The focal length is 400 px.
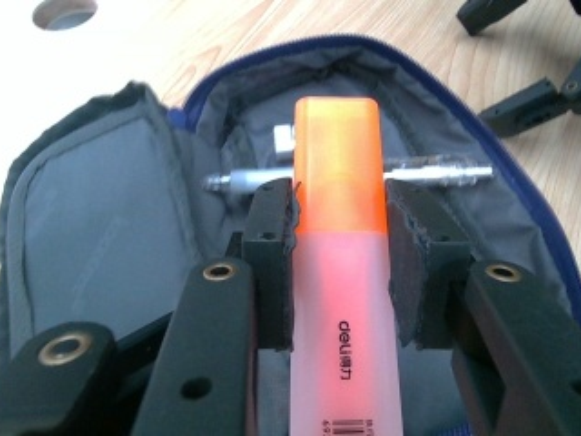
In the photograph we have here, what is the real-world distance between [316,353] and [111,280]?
12.0 centimetres

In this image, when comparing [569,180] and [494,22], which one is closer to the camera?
[569,180]

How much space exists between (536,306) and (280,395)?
0.116m

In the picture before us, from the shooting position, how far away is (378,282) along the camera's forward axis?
0.302 ft

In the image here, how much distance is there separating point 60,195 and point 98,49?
0.478 ft

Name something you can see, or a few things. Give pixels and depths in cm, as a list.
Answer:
- open pencil case (93, 237): 18.4 cm
- silver pen (436, 169): 19.4 cm
- orange highlighter (338, 182): 9.9 cm

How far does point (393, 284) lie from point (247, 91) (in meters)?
0.178

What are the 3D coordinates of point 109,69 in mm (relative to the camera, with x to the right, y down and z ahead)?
(-125, -103, 280)

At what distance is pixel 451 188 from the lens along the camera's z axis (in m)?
0.198

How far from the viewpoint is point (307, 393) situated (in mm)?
85

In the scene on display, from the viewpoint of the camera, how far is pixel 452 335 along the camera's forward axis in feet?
0.253

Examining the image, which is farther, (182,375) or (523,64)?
(523,64)

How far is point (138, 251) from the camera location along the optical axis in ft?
0.572

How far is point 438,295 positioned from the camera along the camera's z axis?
7.7 cm

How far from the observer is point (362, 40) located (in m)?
0.211

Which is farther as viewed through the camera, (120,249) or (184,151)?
(184,151)

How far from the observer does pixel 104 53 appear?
0.289 metres

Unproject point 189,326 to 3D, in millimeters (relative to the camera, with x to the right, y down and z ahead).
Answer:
(-15, 17, 61)
